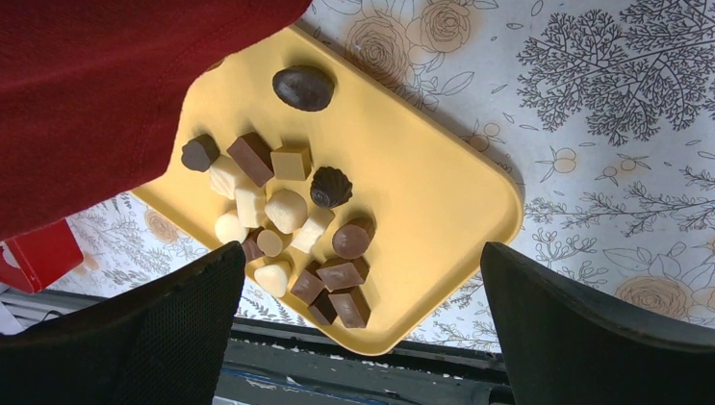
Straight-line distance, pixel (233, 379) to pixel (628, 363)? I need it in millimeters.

approx. 525 millimeters

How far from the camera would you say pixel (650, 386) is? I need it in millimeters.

approx. 61 millimeters

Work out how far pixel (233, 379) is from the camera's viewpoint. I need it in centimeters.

approx. 51.4 centimeters

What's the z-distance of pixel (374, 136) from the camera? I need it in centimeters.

approx. 25.9 centimeters

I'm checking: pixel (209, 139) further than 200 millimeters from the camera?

yes

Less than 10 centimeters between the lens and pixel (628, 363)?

yes

